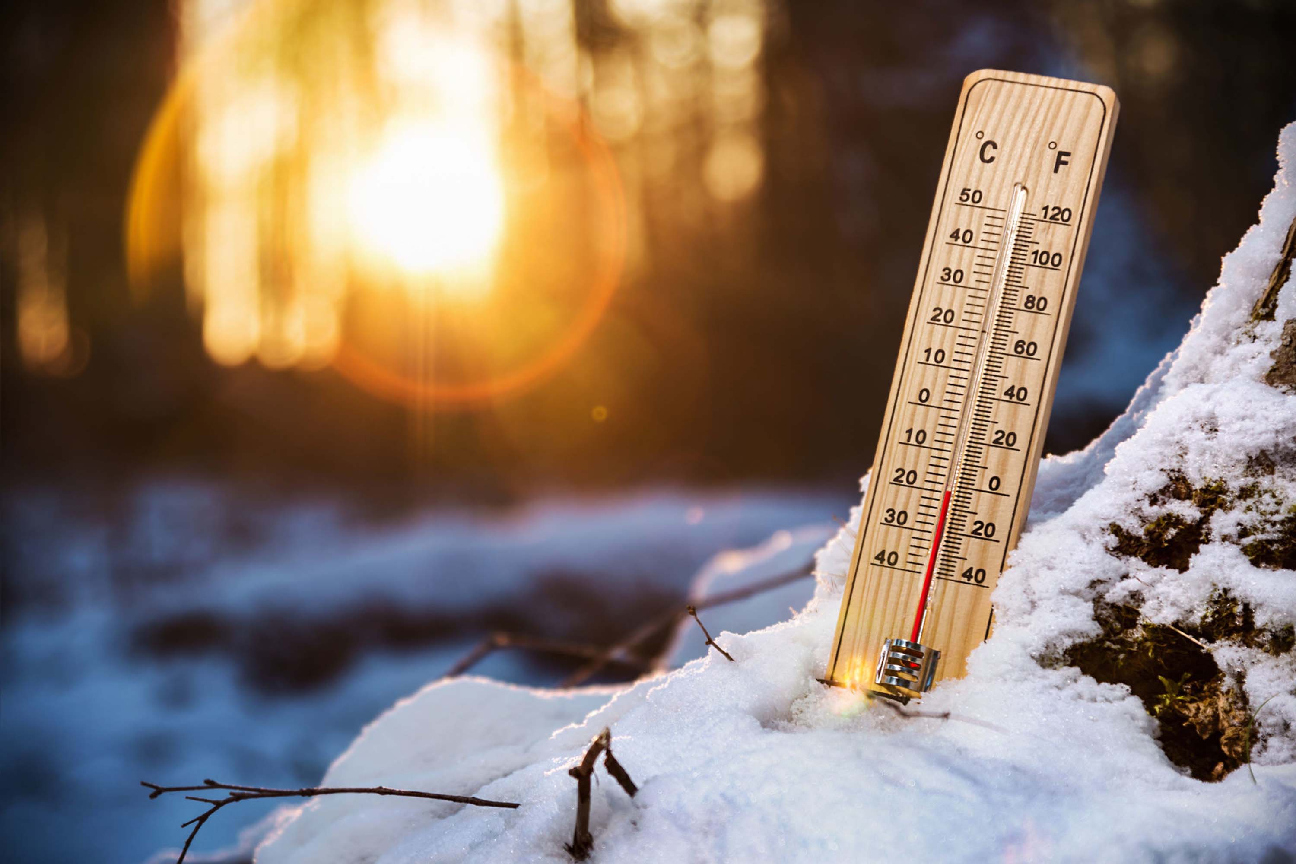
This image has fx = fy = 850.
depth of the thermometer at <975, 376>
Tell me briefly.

I'd say 22.1 cm.

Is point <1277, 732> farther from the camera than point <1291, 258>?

no

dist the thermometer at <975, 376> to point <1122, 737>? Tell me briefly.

I'd say 9.0 cm.

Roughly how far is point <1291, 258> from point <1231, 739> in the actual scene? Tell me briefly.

11.4 cm or so.

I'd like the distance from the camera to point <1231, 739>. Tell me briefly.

It's about 17.8 cm away.

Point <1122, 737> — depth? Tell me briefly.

17.9 cm, roughly.

